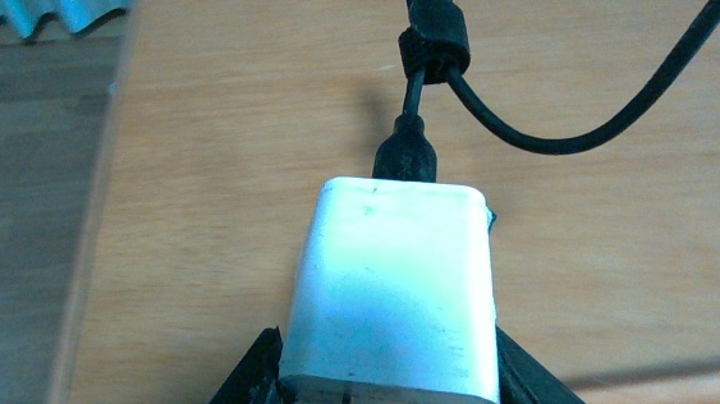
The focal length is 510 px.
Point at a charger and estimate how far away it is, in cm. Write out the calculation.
Pixel: (389, 350)
Opposite edges: (284, 345), (495, 345)
Size in the image = 495 − 284 = 211 px
Physical size ≈ 3.4 cm
Depth = focal length × physical size ÷ size in the image = 510 × 3.4 ÷ 211 = 8.2 cm
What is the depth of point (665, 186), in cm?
19.8
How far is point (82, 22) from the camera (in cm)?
116.0
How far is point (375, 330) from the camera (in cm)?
8.3
